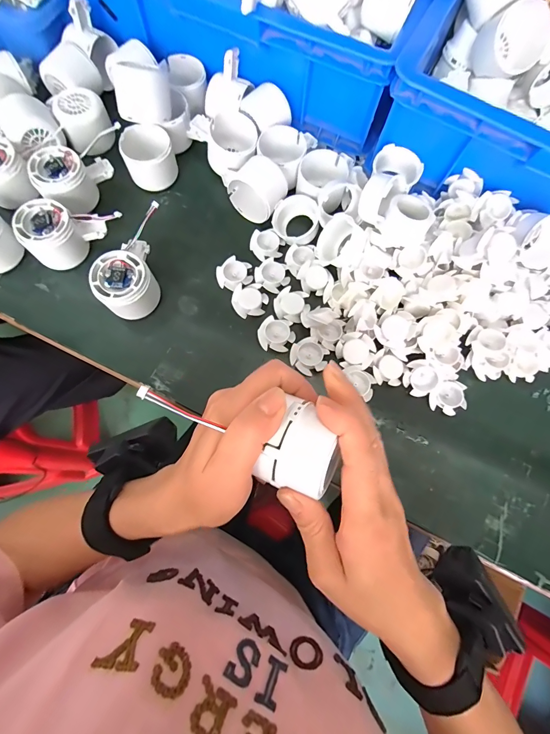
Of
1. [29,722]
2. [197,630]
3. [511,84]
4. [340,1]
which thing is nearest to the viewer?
[29,722]

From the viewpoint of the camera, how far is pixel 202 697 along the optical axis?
181 millimetres

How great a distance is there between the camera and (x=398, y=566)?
0.19 meters

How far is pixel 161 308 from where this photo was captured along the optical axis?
1.275 ft

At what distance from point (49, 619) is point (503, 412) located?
439 mm

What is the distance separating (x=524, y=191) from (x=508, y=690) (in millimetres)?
1021

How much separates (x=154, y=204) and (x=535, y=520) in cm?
50.4

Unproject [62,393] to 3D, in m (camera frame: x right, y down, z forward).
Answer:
(-0.388, 0.048, 0.626)

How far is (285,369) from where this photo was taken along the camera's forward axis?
215 millimetres

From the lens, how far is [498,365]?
0.37 meters

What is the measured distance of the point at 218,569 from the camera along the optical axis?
0.28 metres

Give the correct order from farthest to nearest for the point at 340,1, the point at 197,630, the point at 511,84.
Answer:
1. the point at 511,84
2. the point at 340,1
3. the point at 197,630

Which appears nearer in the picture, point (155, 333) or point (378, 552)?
point (378, 552)

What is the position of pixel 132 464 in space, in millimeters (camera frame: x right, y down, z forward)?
(-107, 74, 257)

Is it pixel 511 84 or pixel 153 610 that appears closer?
pixel 153 610

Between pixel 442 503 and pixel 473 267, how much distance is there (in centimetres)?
24.6

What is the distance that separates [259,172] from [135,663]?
43.7cm

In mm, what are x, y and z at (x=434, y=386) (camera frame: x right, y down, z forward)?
(170, 21, 363)

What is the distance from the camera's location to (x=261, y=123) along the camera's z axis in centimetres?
41.9

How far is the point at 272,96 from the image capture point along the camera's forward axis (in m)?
0.42

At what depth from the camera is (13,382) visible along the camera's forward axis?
0.56 meters

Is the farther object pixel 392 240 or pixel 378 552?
pixel 392 240

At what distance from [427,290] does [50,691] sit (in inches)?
16.13
